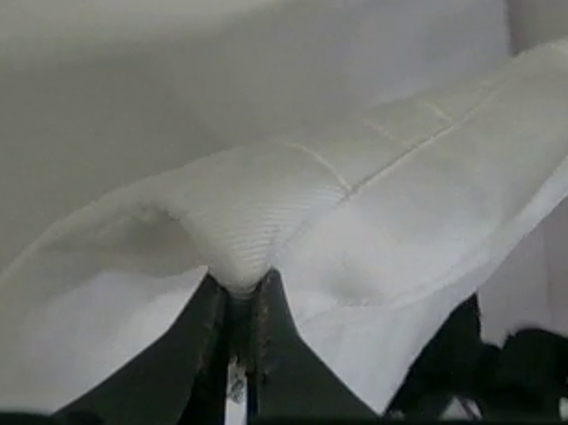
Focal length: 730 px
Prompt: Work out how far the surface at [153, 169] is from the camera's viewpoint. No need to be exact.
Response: 0.44 metres.

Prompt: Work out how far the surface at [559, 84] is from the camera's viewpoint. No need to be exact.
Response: 0.26 metres.

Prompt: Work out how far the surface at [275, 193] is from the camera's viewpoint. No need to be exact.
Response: 0.15 metres.

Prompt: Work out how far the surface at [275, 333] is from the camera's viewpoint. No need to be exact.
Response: 0.11 metres.

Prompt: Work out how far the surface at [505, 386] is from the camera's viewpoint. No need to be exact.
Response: 0.66 metres.

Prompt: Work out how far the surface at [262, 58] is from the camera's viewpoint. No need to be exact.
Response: 0.50 metres.

